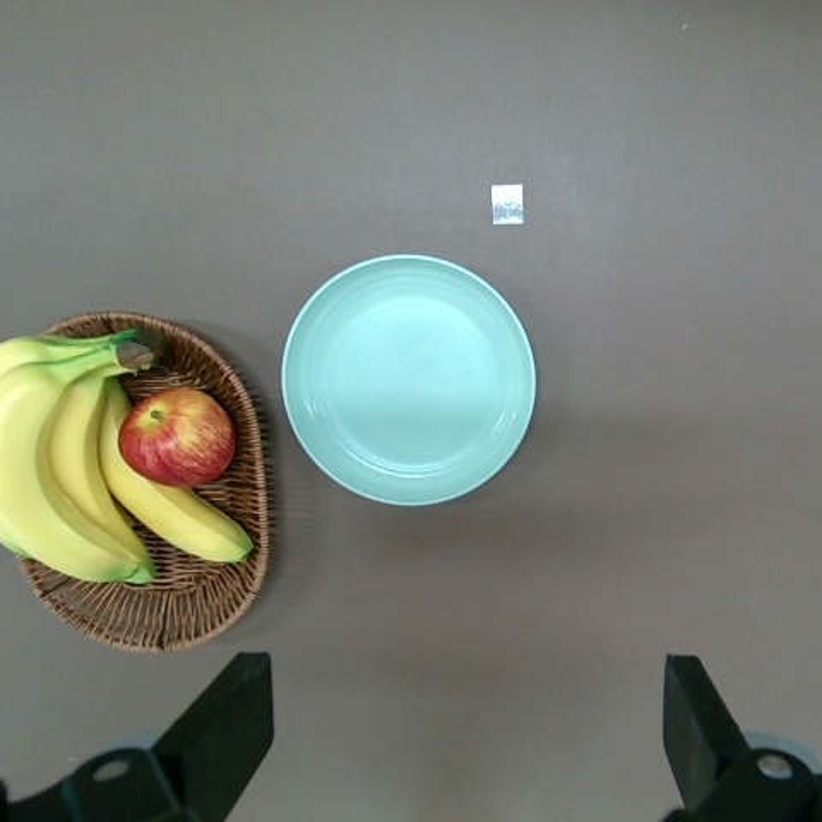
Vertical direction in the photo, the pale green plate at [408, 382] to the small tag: up.
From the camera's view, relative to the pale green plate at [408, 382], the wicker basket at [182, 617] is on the left.
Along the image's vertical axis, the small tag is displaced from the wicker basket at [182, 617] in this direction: up.
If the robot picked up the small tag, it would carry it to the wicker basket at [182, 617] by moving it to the left in the frame.
